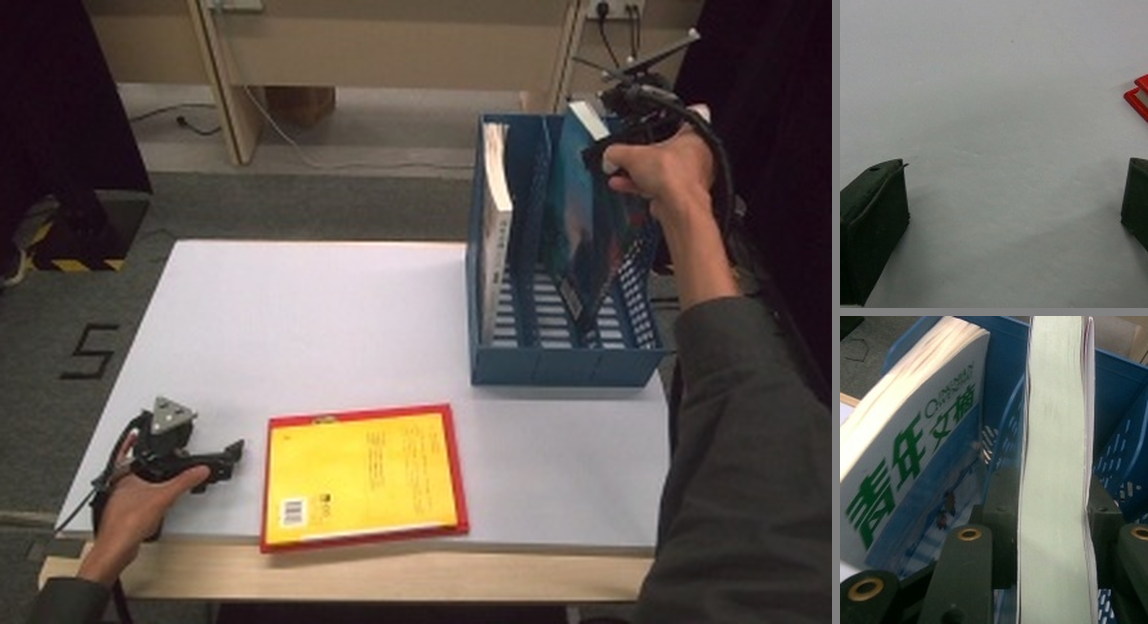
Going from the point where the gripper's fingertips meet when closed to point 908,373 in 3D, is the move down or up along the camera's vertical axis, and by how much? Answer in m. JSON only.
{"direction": "up", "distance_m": 0.070}

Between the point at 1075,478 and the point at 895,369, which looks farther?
the point at 895,369

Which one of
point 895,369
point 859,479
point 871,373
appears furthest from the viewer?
point 871,373

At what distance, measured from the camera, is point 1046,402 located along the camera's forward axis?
0.265ft

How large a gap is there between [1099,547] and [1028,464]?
31 mm

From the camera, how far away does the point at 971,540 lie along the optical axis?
70 mm

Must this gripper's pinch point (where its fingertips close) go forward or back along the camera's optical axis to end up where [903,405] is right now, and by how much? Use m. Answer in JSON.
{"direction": "forward", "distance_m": 0.065}

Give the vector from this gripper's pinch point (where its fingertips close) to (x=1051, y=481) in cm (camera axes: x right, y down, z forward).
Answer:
(-0.2, -0.4, -3.6)

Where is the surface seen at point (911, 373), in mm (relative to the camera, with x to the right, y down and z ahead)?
(-53, -63, 186)

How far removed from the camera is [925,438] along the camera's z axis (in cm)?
21.6

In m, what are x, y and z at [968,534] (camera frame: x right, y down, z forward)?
(-0.006, 0.017, 0.074)

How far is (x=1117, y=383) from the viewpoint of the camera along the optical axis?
0.21 m

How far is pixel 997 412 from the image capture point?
29.8 centimetres

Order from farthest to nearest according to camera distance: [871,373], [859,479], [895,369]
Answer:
[871,373] → [895,369] → [859,479]

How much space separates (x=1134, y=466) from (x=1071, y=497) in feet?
0.78

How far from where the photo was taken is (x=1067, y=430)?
78 mm

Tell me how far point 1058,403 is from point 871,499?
0.467 ft

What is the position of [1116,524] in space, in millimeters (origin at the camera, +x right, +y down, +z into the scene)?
(34, 15, 75)

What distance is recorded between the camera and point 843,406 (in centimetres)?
49.0

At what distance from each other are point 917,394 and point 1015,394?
0.06m

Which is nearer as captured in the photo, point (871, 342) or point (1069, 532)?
point (1069, 532)

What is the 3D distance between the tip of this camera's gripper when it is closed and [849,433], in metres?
0.11

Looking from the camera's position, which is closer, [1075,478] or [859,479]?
[1075,478]

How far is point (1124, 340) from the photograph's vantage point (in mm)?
1665

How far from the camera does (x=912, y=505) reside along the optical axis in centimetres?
24.2

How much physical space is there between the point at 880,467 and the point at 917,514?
3.66 inches
